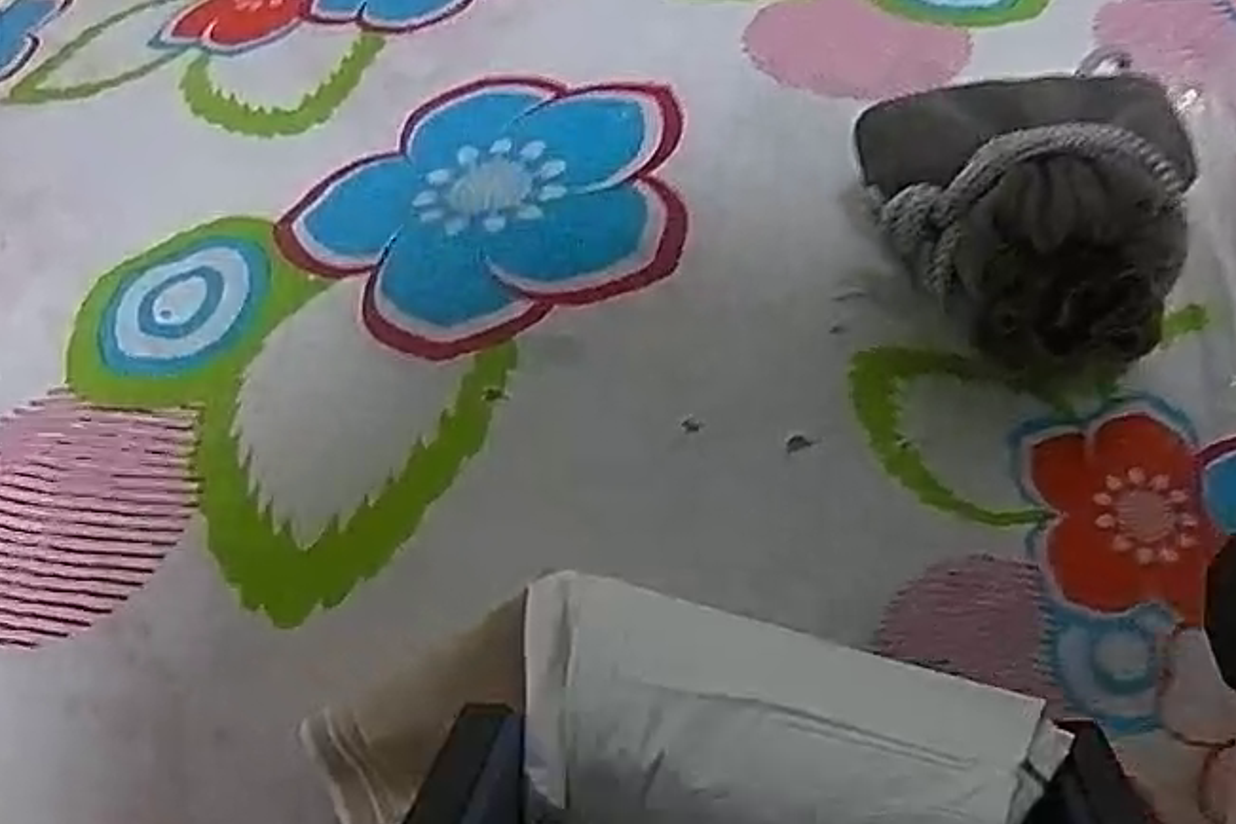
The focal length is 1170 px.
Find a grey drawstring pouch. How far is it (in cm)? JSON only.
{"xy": [1028, 200], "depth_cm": 16.4}
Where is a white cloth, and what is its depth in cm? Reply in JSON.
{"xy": [817, 809], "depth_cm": 10.2}
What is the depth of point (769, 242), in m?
0.213
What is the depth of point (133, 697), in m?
0.150
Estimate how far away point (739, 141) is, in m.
0.237
